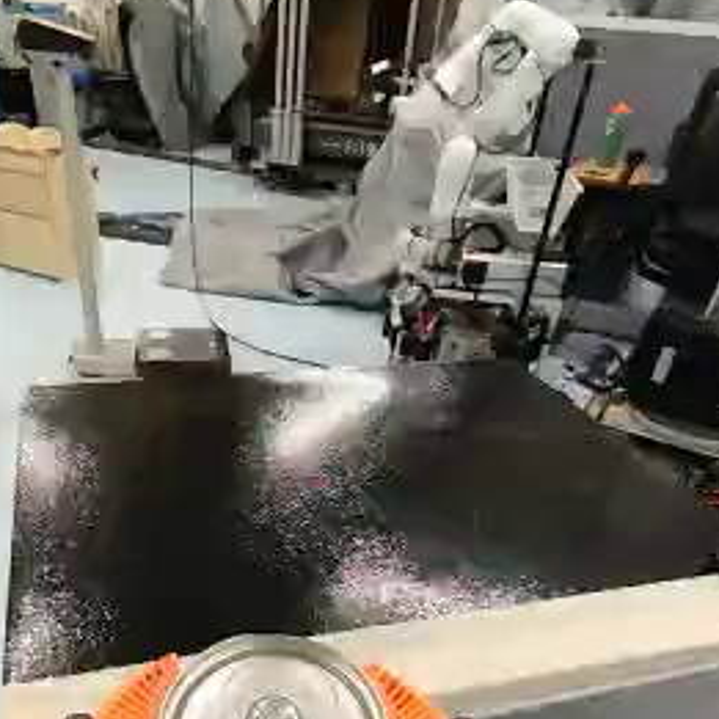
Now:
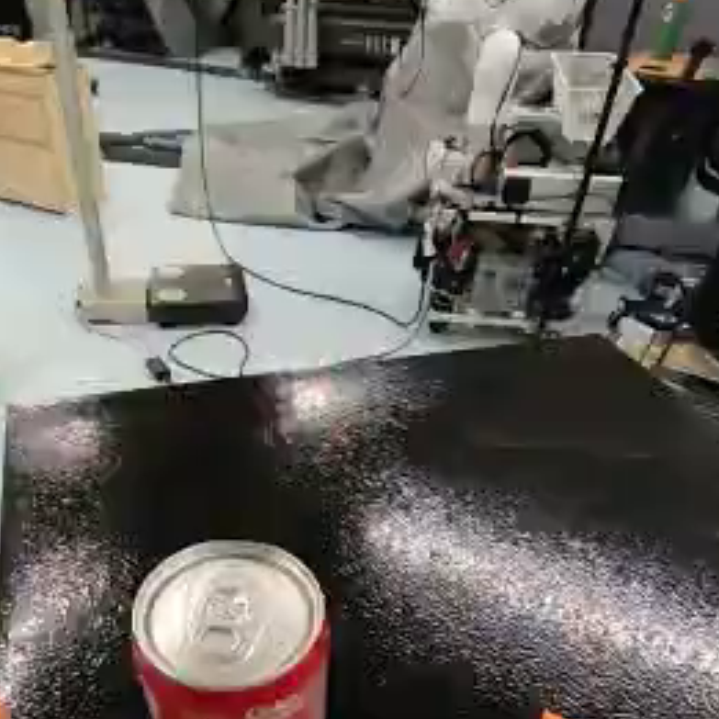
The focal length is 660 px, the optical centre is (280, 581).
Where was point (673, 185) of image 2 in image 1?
[617, 276]
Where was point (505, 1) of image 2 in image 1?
[463, 112]
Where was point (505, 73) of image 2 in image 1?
[463, 172]
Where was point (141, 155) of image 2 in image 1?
[135, 233]
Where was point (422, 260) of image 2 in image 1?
[391, 330]
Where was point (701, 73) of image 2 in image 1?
[636, 178]
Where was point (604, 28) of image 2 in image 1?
[550, 138]
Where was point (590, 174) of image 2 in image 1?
[539, 261]
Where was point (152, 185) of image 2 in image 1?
[144, 260]
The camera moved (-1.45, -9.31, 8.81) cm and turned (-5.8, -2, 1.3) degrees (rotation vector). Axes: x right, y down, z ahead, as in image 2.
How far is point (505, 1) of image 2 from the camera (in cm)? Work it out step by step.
Same point in image 1: (463, 112)
Lens distortion: too large to triangulate
Depth ≈ 182.4 cm
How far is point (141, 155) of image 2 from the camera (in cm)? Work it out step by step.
Same point in image 1: (135, 233)
Lens distortion: small
Without the rotation = (135, 233) rotated by (5.8, 2, -1.3) degrees = (142, 149)
Shift in y = 149 − 155 = -6 px, too small to triangulate
Depth ≈ 395.3 cm
